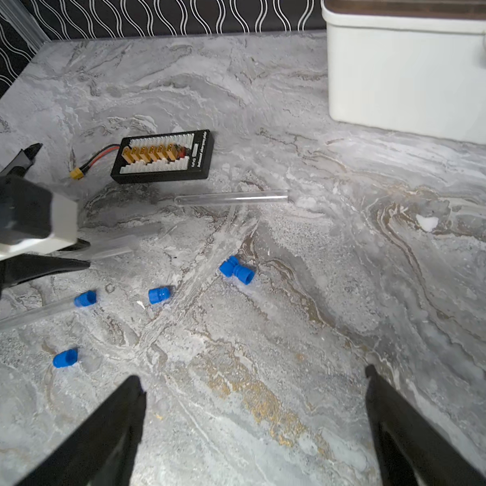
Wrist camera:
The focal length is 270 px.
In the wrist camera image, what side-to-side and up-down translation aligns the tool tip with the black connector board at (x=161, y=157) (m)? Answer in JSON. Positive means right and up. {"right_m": -0.141, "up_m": 0.011}
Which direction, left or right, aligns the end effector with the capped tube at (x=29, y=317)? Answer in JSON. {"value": "left"}
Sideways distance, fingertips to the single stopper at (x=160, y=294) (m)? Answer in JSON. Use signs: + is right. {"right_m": -0.114}
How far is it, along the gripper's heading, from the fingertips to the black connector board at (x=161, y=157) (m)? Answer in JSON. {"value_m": 0.328}
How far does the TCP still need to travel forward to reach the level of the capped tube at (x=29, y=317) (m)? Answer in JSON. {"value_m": 0.199}
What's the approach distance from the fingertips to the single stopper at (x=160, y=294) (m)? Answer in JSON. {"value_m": 0.185}
